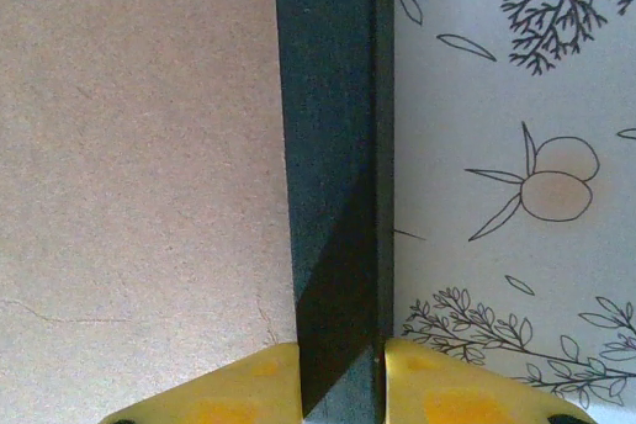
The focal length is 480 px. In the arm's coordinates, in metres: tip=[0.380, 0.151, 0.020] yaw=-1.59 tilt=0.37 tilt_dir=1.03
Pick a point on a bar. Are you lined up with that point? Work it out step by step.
Bar: pixel (324, 69)
Spot straight below the gripper: (340, 364)
Offset right in the image ≈ -0.002 m
Offset up in the image ≈ 0.055 m
Image right, in the arm's axes = (cos(yaw), sin(yaw)) = (cos(-1.59), sin(-1.59)) = (-0.019, -1.000)
Image up, in the arm's axes = (-sin(yaw), cos(yaw)) = (1.000, -0.019)
Move = offset right × image right + offset up × image up = -0.002 × (-0.019, -1.000) + 0.055 × (1.000, -0.019) = (0.055, 0.001) m
New position = tip + move = (0.380, 0.151) + (0.055, 0.001) = (0.435, 0.152) m
Length of the move = √(0.055² + 0.001²) = 0.055 m
Lined up (within 0.02 m)? 0.055 ≥ 0.02, so no
